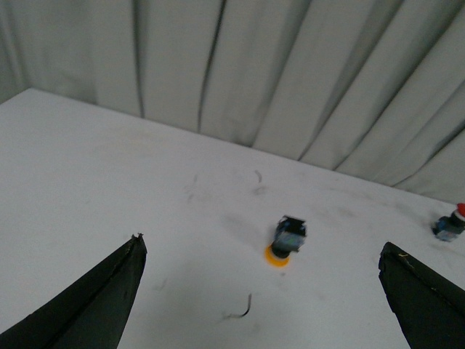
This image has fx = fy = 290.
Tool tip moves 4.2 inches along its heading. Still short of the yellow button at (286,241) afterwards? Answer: yes
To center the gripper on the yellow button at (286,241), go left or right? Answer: Right, no doubt.
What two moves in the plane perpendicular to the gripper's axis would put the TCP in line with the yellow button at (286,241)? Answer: Shift 2.5 inches right and 7.8 inches down.
